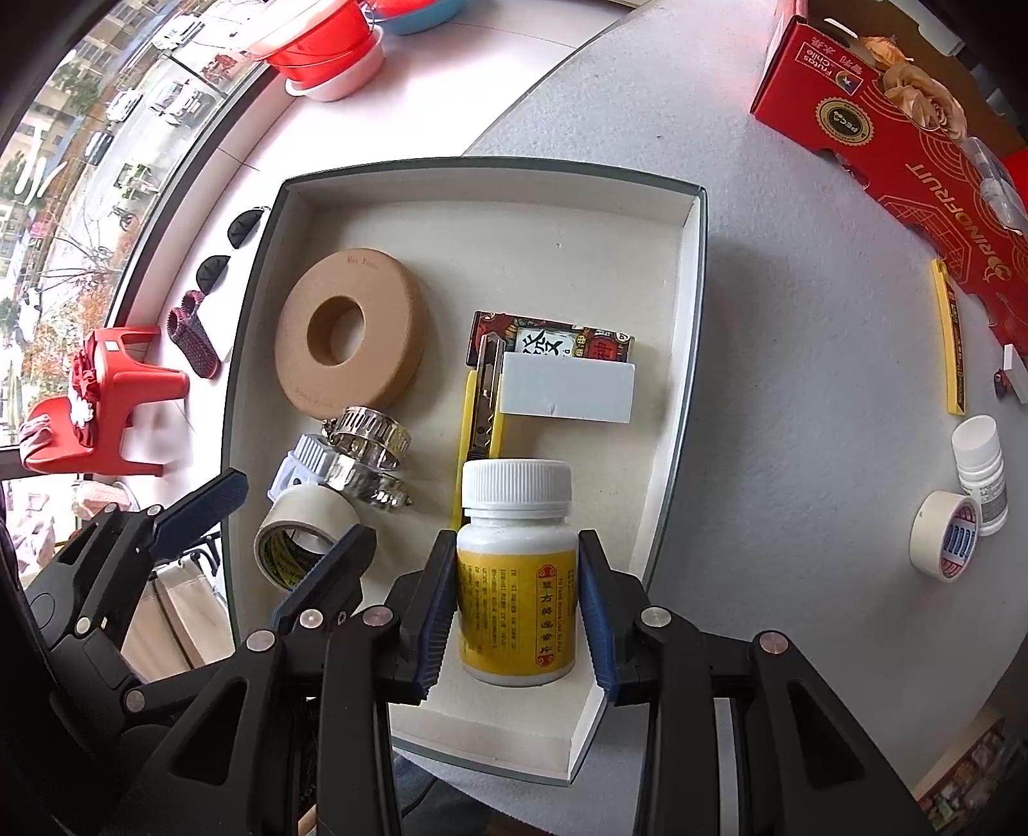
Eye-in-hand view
**Question:** How does the yellow label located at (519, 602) compare with the tape roll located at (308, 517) in distance from the camera? Answer farther or closer.
**Answer:** closer

**Question:** Measured from the camera, is the tape roll farther or closer than the bottle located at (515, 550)?
**Answer:** farther

**Question:** Does the bottle span more than 2 centimetres in width? (yes/no)
**Answer:** yes

**Question:** In the wrist camera image, does the tape roll need to be moved right or left to be at the bottle?
**Answer:** right

**Question:** Horizontal position check: is the yellow label right or left of the tape roll in the image?
**Answer:** right

